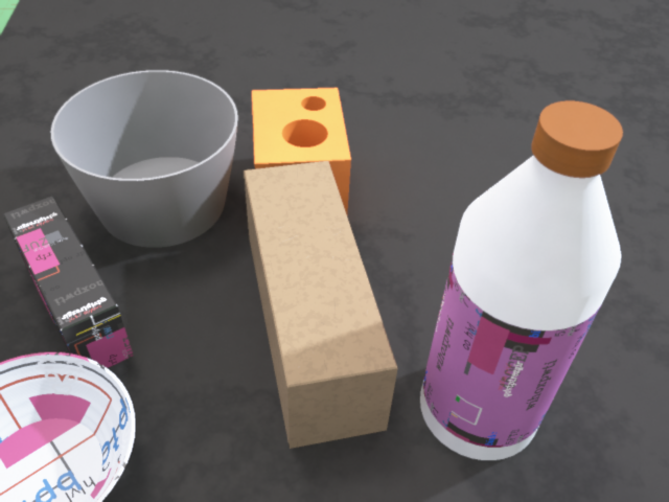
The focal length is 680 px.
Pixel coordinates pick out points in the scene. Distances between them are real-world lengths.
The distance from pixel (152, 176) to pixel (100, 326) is 16.7cm.
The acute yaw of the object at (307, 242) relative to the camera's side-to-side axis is 77 deg.
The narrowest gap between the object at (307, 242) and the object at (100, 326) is 8.2cm.
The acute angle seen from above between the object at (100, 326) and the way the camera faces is 36 deg.
